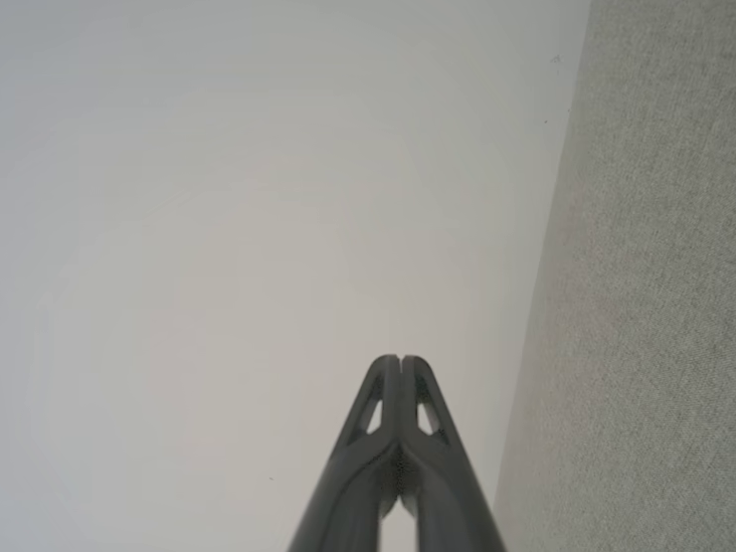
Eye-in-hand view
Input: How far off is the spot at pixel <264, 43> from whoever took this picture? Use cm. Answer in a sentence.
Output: The spot at pixel <264, 43> has a depth from the camera of 51.9 centimeters.
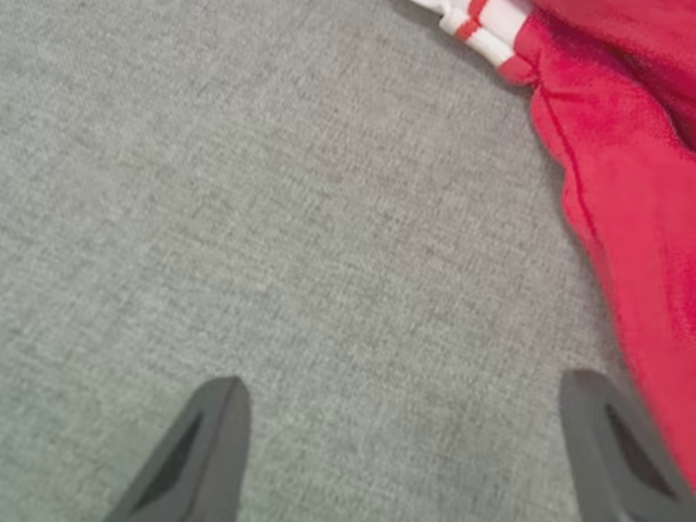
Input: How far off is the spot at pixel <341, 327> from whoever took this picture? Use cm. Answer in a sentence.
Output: The spot at pixel <341, 327> has a depth from the camera of 15.0 centimeters.
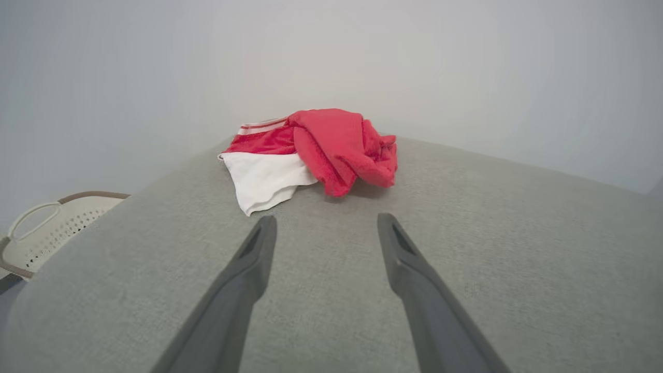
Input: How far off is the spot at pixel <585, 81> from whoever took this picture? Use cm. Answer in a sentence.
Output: The spot at pixel <585, 81> has a depth from the camera of 49.2 centimeters.
